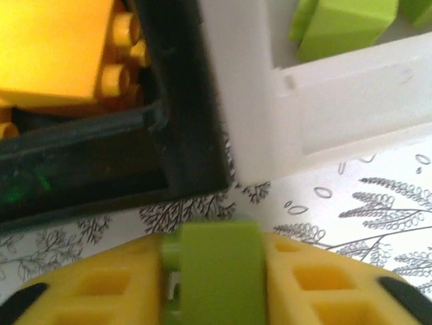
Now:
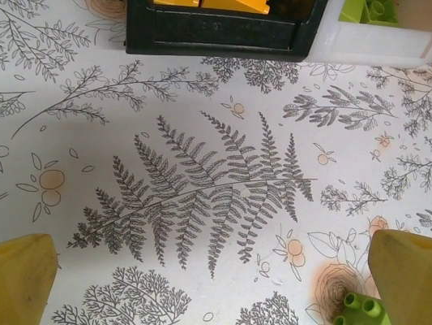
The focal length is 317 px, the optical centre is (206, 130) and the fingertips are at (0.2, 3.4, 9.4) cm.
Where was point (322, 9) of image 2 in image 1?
[194, 68]
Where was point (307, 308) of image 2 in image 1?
out of view
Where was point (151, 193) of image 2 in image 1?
out of view
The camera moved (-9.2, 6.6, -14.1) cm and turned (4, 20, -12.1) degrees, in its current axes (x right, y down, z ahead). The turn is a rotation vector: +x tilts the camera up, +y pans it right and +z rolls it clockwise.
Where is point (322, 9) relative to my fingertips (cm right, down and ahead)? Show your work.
In image 1: (194, 68)
Lens distortion: small
Without the rotation = (194, 68) rotated by (-4, -20, 12.1) degrees = (91, 74)
Shift in x = 91 - 322 = -231 px
Pixels from centre = 91 - 206 = -115 px
Depth = (focal length * move right - pixels from centre * move ahead) / shift = (317 * (-9.2) - (-115) * (-14.1)) / (-231) = (-2916.4 - 1621.5) / (-231) = -4537.9 / (-231) = 19.6 cm
Right of the camera = (x - centre x) * depth / focal length = (322 - 206) * 19.6 / 317 = 7.2 cm
Down from the camera = (y - centre y) * depth / focal length = (9 - 130) * 19.6 / 317 = -7.5 cm
Offset = (right, down, depth) - fingertips = (7.2, -7.5, 19.6) - (0.2, 3.4, 9.4) = (7.0, -10.9, 10.2) cm
Is that point where the fingertips would close? no
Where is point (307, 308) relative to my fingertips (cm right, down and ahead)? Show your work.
In image 1: out of view, so can't triangulate
Estimated depth: about 19.8 cm
Right of the camera = (x - centre x) * depth / focal length = (307 - 206) * 19.8 / 317 = 6.3 cm
Down from the camera = (y - centre y) * depth / focal length = (308 - 130) * 19.8 / 317 = 11.1 cm
Offset = (right, down, depth) - fingertips = (6.3, 11.1, 19.8) - (0.2, 3.4, 9.4) = (6.1, 7.7, 10.4) cm
Is that point where the fingertips would close? no
